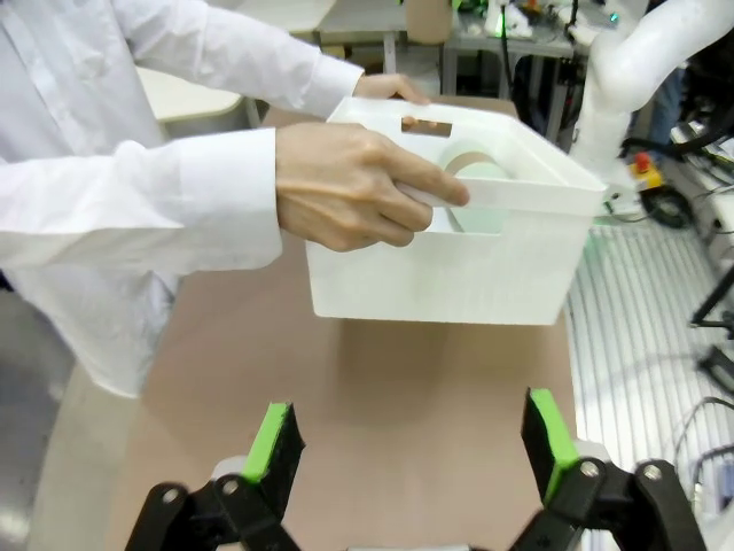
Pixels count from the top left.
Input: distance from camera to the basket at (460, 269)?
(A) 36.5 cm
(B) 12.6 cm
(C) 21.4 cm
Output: A
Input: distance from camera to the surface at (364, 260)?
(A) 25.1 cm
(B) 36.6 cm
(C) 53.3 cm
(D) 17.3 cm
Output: B
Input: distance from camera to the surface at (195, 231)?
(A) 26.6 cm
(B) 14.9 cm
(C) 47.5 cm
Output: A
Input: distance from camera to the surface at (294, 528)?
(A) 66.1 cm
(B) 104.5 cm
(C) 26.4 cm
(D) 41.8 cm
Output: D
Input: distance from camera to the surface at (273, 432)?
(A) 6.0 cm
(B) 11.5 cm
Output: B
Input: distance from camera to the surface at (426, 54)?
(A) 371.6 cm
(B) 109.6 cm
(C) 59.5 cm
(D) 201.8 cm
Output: D
